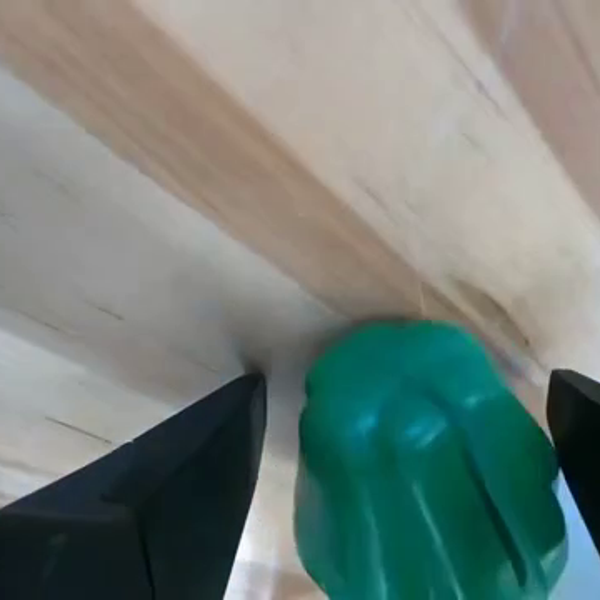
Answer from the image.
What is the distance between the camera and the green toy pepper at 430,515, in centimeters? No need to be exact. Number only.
9
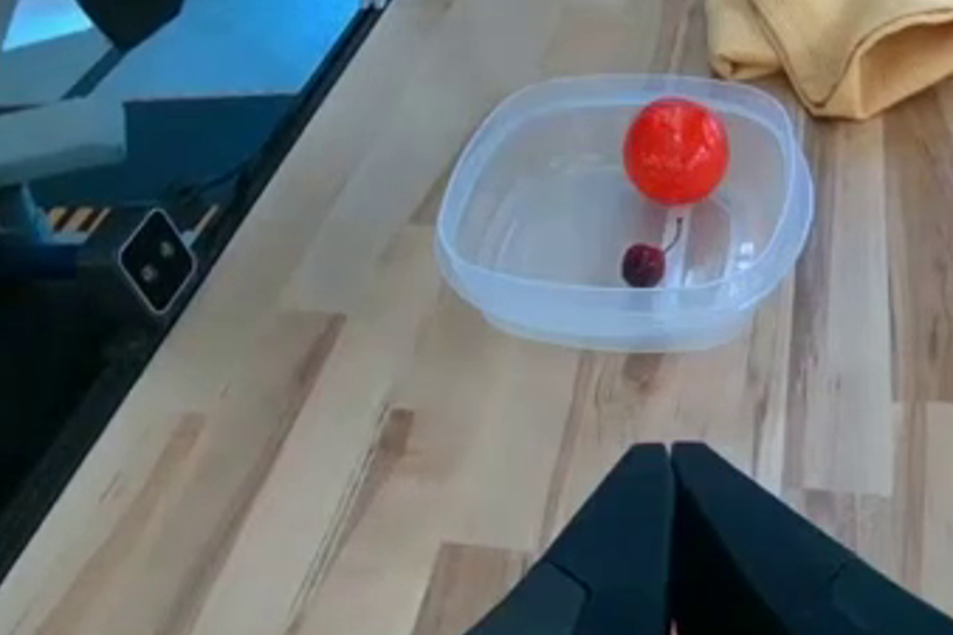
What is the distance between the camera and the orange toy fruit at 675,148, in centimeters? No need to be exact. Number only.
46
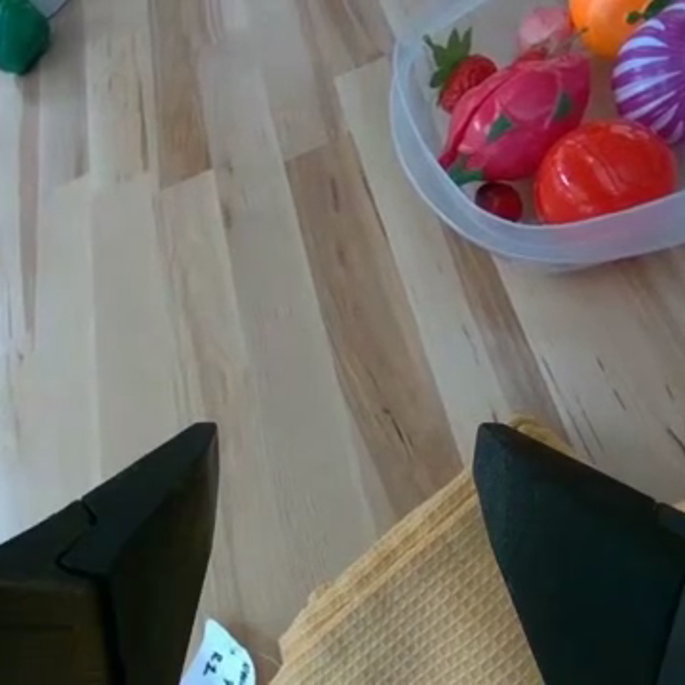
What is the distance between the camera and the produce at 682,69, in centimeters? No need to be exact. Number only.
25
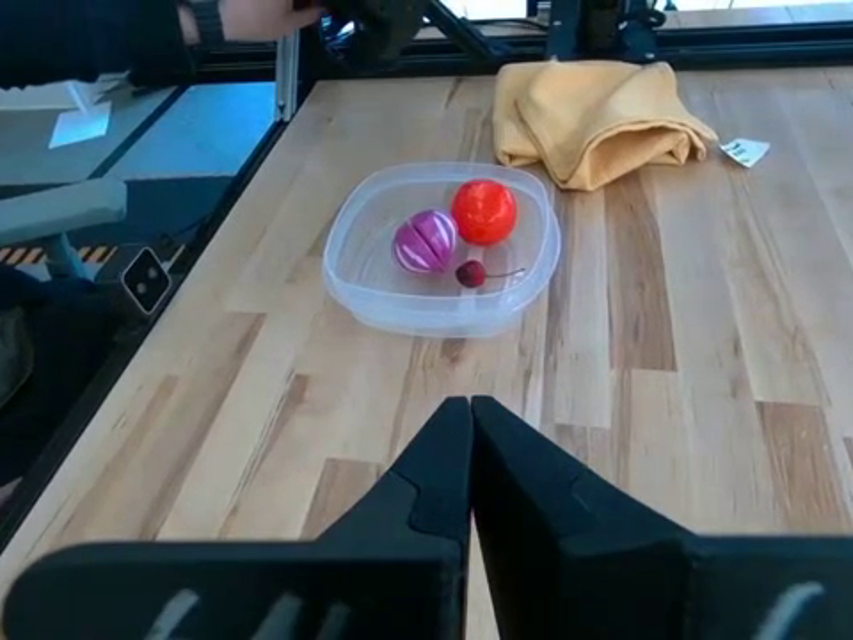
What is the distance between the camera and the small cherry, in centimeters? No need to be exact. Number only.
45
